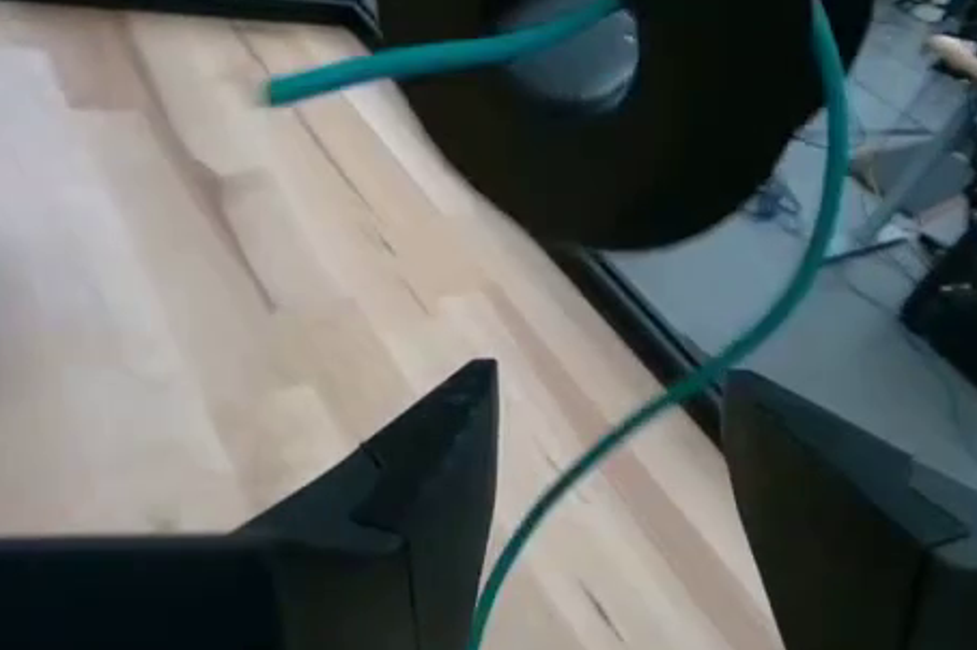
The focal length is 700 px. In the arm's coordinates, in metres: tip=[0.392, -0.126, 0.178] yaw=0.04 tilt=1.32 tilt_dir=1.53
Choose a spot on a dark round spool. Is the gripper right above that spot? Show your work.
Dark round spool: at (620, 177)
Spot straight below the gripper: (618, 393)
Gap right in the picture ≈ -0.010 m
Gap up in the picture ≈ 0.012 m
Picture right, in the arm's axes = (cos(yaw), sin(yaw)) = (cos(0.04), sin(0.04)) = (0.999, 0.040)
Picture up, in the arm's axes = (-sin(yaw), cos(yaw)) = (-0.040, 0.999)
Move = gap right * picture right + gap up * picture up = -0.010 * (0.999, 0.040) + 0.012 * (-0.040, 0.999) = (-0.010, 0.012) m
Goal = tip + move = (0.392, -0.126) + (-0.010, 0.012) = (0.382, -0.114) m
Distance to move = sqrt((-0.010)^2 + 0.012^2) = 0.016 m
Lined up (within 0.02 m)? 0.016 < 0.02, so yes
